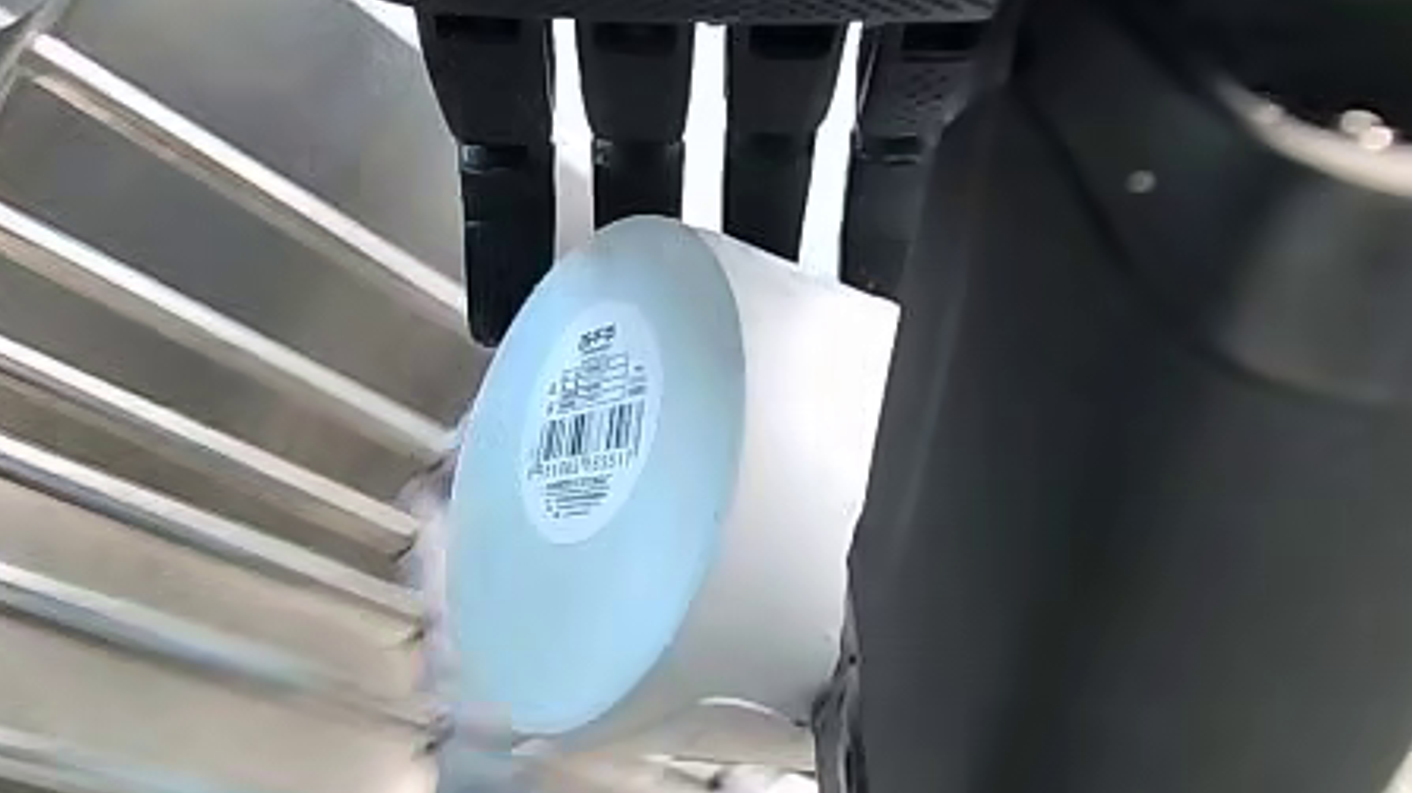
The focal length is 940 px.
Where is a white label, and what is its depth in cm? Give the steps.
Position in the image: (589, 434)
Opposite edges: (578, 538), (604, 305)
Size in pixels = sqrt((604 - 578)^2 + (538 - 305)^2) = 234 px
True size: about 2.8 cm
Depth = focal length * true size / size in pixels = 940 * 2.8 / 234 = 11.2 cm
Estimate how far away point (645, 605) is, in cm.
9.3
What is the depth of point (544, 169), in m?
0.151
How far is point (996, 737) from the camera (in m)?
0.059
